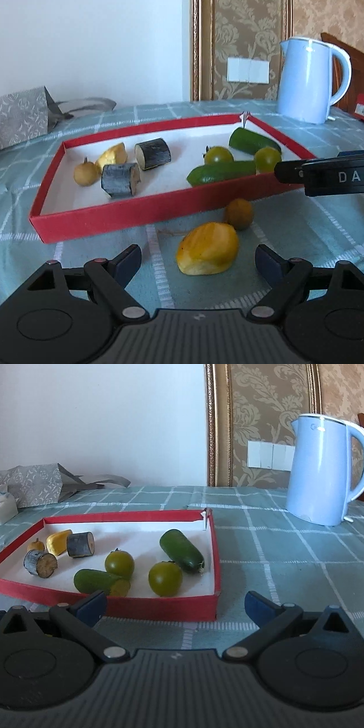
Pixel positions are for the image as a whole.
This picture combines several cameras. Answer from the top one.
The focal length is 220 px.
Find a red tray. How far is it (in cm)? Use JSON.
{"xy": [119, 214], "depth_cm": 17.7}
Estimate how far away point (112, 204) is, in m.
0.168
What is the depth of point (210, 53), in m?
0.616
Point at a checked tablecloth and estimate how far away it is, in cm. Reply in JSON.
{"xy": [303, 223], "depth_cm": 19.9}
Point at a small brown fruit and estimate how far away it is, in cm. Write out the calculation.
Location: (239, 213)
Edges: (228, 204), (252, 222)
Apparent size = √((252 - 228)² + (222 - 204)²) = 30 px
Actual size ≈ 2.6 cm
Depth = focal length × actual size / apparent size = 220 × 2.6 / 30 = 19.1 cm
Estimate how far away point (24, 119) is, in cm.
36.7
